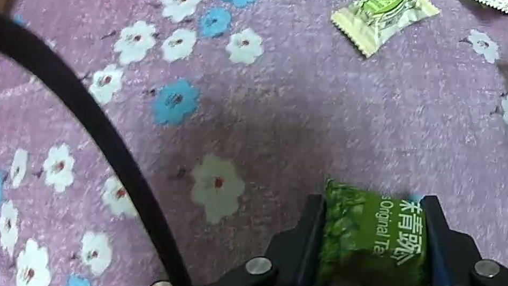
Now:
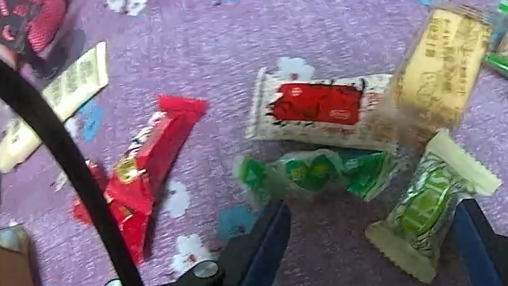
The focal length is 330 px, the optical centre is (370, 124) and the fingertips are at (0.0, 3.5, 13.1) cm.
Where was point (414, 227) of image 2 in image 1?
[372, 8]
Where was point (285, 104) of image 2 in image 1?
out of view
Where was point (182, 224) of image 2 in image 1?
out of view
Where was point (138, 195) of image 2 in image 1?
out of view
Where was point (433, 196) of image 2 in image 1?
out of view
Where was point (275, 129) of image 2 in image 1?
out of view
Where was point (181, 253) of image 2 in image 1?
out of view
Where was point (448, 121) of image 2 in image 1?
out of view
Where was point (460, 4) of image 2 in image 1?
out of view
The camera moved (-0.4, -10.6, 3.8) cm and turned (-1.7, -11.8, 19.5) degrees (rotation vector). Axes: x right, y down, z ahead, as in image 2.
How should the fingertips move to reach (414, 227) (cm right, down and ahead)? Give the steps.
In image 1: (372, 8)
Lens distortion: small
Without the rotation = (372, 8) rotated by (1.7, 11.8, -19.5) degrees = (398, -10)
Parallax in y = -10 - 227 = -237 px
Pixels from centre = -10 - 124 = -134 px
Depth = (focal length · move down - pixels from centre · move ahead) / parallax = (330 · (-10.6) - (-134) · 3.8) / (-237) = (-3498 - (-509.2)) / (-237) = -2988.8 / (-237) = 12.6 cm
Right of the camera ≈ 1.8 cm
Down from the camera ≈ 4.1 cm
From the fingertips = (right, down, depth) - fingertips = (1.8, 4.1, 12.6) - (0.0, 3.5, 13.1) = (1.8, 0.6, -0.5) cm
Between the fingers? yes
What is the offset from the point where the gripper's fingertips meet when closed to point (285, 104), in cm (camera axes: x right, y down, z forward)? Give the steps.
In image 1: out of view, so can't triangulate
Estimated depth ≈ 15.5 cm
Right of the camera = (x - centre x) · depth / focal length = (285 - 370) · 15.5 / 330 = -4.0 cm
Down from the camera = (y - centre y) · depth / focal length = (104 - 124) · 15.5 / 330 = -0.9 cm
From the fingertips = (right, down, depth) - fingertips = (-4.0, -0.9, 15.5) - (0.0, 3.5, 13.1) = (-4.0, -4.4, 2.4) cm
Between the fingers? no
